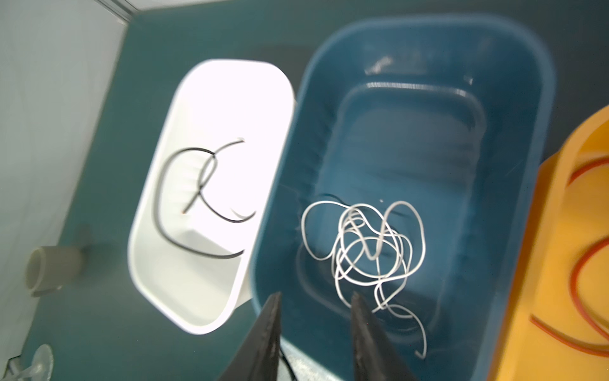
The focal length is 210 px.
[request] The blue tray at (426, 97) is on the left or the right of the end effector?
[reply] That's right.
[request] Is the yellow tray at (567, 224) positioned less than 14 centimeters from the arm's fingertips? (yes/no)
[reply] no
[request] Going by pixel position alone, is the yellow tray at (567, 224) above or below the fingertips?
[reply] The yellow tray at (567, 224) appears above the fingertips in the picture.
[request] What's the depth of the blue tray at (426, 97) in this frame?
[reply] Estimated at 20.0 centimeters.
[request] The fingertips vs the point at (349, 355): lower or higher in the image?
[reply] In the image, the fingertips appear higher than the point at (349, 355).
